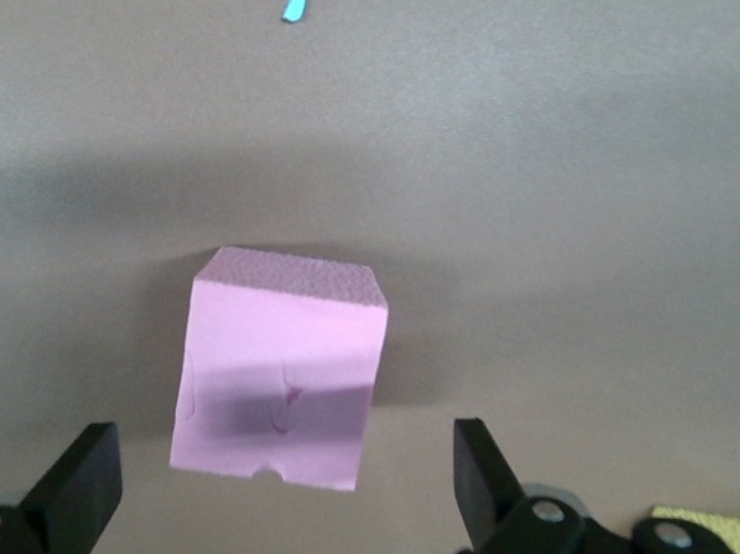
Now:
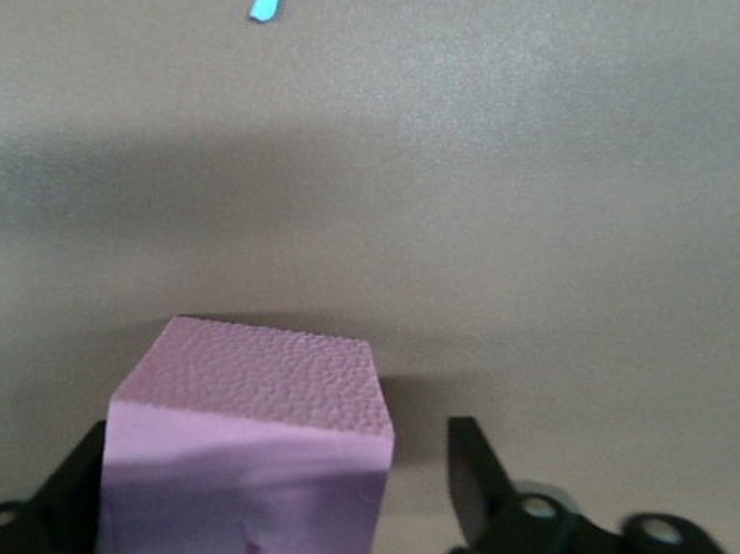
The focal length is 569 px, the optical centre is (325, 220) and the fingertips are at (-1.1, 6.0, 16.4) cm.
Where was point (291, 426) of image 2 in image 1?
[317, 299]
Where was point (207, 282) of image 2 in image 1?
[247, 221]
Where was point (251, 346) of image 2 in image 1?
[283, 263]
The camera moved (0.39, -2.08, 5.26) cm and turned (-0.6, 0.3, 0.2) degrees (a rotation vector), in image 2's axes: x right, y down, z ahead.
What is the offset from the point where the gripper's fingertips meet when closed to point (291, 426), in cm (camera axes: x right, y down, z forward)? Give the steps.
Same point in image 1: (317, 299)
Lens distortion: small
Corrected for the turn = (317, 299) rotated by (0.6, -0.3, -0.2) degrees = (314, 293)
Parallax in y = 293 - 426 = -133 px
Pixels from centre = 293 - 220 = 73 px
Depth = (focal length * move down - pixels from centre * move ahead) / parallax = (569 * (-2.08) - 73 * 5.26) / (-133) = (-1183.52 - 383.98) / (-133) = -1567.5 / (-133) = 11.8 cm
Right of the camera = (x - centre x) * depth / focal length = (291 - 325) * 11.8 / 569 = -0.7 cm
Down from the camera = (y - centre y) * depth / focal length = (426 - 220) * 11.8 / 569 = 4.3 cm
From the fingertips = (right, down, depth) - fingertips = (-0.7, 4.3, 11.8) - (-1.1, 6.0, 16.4) = (0.4, -1.7, -4.6) cm
Between the fingers? no
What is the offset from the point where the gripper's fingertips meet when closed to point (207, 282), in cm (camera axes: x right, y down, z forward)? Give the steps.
Same point in image 1: (247, 221)
Lens distortion: small
Corrected for the turn = (247, 221) rotated by (0.6, -0.3, -0.2) degrees = (244, 215)
Parallax in y = 215 - 282 = -67 px
Pixels from centre = 215 - 220 = -5 px
Depth = (focal length * move down - pixels from centre * move ahead) / parallax = (569 * (-2.08) - (-5) * 5.26) / (-67) = (-1183.52 - (-26.3)) / (-67) = -1157.22 / (-67) = 17.3 cm
Right of the camera = (x - centre x) * depth / focal length = (207 - 325) * 17.3 / 569 = -3.6 cm
Down from the camera = (y - centre y) * depth / focal length = (282 - 220) * 17.3 / 569 = 1.9 cm
From the fingertips = (right, down, depth) - fingertips = (-3.6, 1.9, 17.3) - (-1.1, 6.0, 16.4) = (-2.5, -4.1, 0.9) cm
Between the fingers? no
